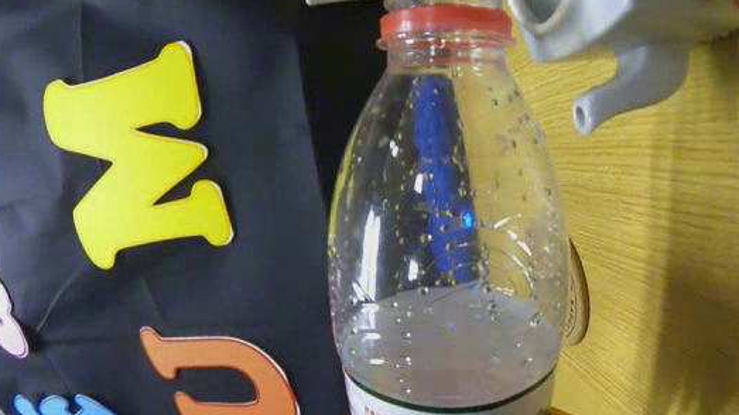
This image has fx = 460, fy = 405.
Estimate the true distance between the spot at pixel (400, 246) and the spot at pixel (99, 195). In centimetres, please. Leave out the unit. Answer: 74
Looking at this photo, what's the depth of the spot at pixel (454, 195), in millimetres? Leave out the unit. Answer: 81
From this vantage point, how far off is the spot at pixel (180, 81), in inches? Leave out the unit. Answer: 25
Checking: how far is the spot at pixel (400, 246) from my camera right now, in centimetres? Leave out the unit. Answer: 8
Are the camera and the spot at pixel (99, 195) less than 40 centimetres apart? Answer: no
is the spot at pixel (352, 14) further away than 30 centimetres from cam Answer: yes
